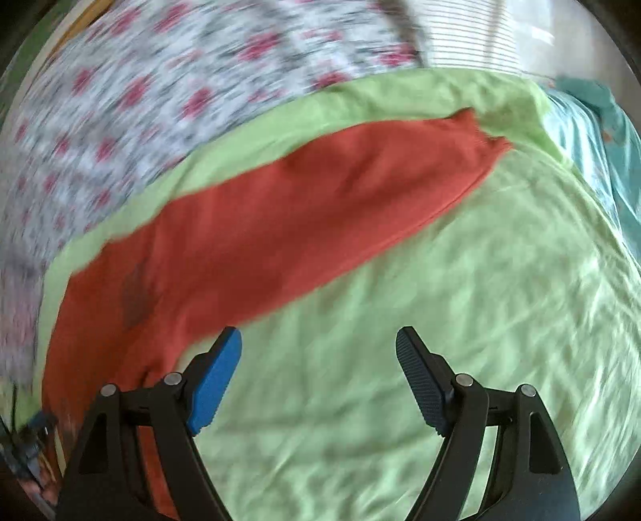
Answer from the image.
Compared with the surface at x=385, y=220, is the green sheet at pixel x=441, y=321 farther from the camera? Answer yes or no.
No.
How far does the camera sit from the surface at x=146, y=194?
31.1 cm.
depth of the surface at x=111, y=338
Depth: 24.8 cm.
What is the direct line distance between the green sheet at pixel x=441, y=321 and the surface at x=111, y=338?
Roughly 39.6 cm in a straight line.
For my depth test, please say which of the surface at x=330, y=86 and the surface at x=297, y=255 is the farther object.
Probably the surface at x=330, y=86.
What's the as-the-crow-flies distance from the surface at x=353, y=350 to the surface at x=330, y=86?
About 30.5 cm apart.
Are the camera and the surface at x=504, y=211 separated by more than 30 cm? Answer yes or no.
No.
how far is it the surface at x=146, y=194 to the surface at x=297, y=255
The distance is about 29.6 cm.
